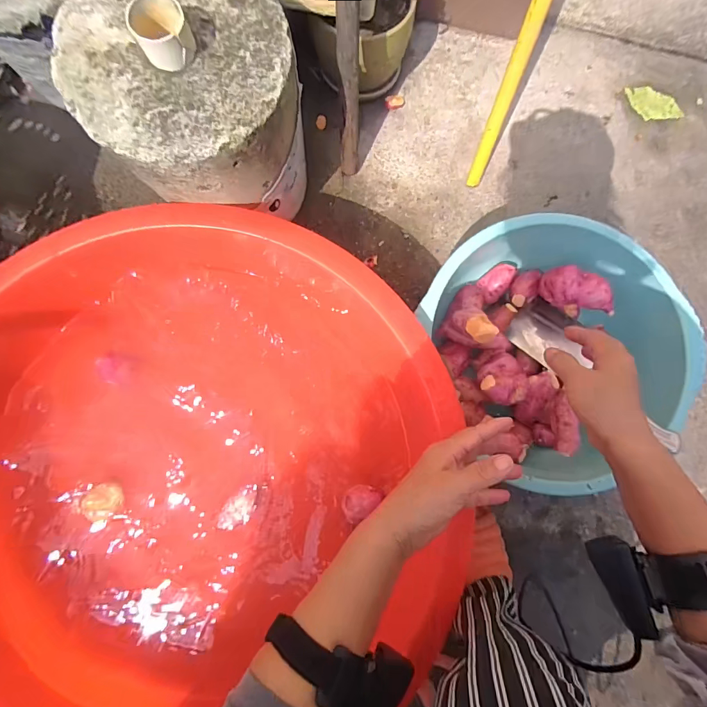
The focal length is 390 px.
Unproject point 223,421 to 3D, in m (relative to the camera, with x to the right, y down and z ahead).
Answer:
(-0.182, 0.096, 0.549)

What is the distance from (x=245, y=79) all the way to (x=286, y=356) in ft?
1.085

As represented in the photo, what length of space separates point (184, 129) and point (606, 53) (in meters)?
0.737

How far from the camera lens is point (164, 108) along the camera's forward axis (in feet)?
1.246

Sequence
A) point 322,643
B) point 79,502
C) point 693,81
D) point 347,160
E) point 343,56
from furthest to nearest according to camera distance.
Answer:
1. point 693,81
2. point 347,160
3. point 79,502
4. point 343,56
5. point 322,643

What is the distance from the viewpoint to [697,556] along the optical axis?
11.08 inches

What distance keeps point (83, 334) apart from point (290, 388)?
292 millimetres

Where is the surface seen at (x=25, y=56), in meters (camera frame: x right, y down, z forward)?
(-0.412, -0.374, 0.494)

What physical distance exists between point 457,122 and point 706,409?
647 millimetres

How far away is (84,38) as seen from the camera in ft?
1.241

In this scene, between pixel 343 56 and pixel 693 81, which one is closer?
pixel 343 56

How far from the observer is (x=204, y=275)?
1.794 feet

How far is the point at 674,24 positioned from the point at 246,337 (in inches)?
34.44

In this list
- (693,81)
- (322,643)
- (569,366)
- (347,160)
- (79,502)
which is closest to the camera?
(322,643)

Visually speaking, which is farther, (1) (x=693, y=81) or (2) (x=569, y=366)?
(1) (x=693, y=81)

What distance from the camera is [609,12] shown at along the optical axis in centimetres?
62.8

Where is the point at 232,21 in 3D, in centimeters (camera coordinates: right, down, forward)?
(-11.9, -32.8, 38.2)

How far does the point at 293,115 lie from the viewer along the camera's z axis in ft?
1.445

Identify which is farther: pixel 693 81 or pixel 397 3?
pixel 693 81

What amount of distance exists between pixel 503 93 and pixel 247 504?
2.133 ft

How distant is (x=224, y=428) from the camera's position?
548 millimetres

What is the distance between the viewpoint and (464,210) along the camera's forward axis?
2.111 feet

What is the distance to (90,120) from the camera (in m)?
0.379
